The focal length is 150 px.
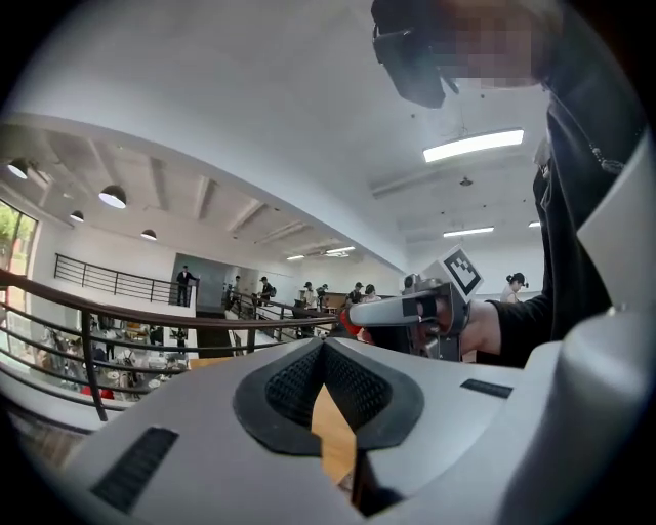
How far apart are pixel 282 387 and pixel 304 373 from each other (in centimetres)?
2.0

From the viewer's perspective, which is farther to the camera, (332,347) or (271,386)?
(332,347)

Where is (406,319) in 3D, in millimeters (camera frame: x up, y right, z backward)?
(-60, 91, -163)

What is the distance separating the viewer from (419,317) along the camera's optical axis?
0.538 feet

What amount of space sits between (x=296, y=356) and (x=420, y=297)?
0.507 ft

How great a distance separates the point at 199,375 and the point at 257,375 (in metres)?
0.031

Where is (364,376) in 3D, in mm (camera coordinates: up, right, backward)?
(-57, 19, -70)

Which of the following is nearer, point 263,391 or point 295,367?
point 263,391

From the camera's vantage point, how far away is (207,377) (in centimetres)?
5.4

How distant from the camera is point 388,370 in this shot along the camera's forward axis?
6.5cm

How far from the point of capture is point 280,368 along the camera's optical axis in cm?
7.0

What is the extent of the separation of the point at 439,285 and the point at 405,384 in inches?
5.96

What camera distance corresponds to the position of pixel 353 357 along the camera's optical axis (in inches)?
3.16

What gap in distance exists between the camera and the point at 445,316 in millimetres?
159

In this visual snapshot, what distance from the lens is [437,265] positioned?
0.561 ft

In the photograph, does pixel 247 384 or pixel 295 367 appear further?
pixel 295 367

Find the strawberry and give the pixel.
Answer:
[349, 323]

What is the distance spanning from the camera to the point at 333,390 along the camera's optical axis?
3.69 inches
